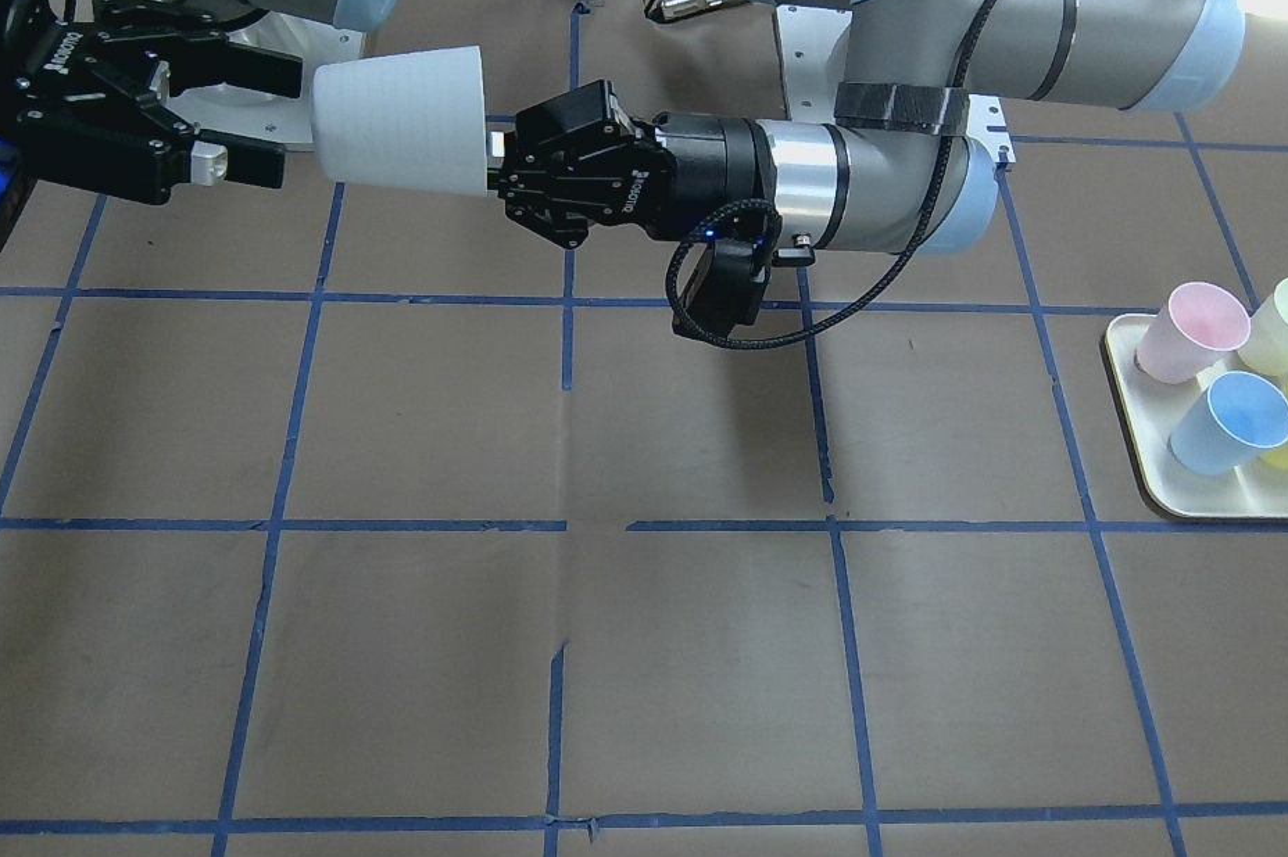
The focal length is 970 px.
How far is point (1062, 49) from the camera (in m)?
0.549
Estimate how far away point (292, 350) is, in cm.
92.9
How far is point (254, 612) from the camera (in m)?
0.799
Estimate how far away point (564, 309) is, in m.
0.964
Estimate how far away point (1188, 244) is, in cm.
104.3
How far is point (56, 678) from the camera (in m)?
0.769
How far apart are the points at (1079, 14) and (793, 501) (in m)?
0.467
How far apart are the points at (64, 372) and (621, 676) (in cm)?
59.0
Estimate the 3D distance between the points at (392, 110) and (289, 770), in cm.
52.7
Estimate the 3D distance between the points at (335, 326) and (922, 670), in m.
0.624
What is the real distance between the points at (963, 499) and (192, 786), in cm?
68.1
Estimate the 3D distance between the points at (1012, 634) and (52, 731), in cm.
77.7
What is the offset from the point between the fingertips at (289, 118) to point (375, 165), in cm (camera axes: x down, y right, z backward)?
2.4, 4.4, 0.0
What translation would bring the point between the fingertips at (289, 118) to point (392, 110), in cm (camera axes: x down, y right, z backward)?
0.0, 5.6, 1.5
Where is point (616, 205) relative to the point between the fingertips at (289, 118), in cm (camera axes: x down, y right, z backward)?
3.0, 16.4, -7.9
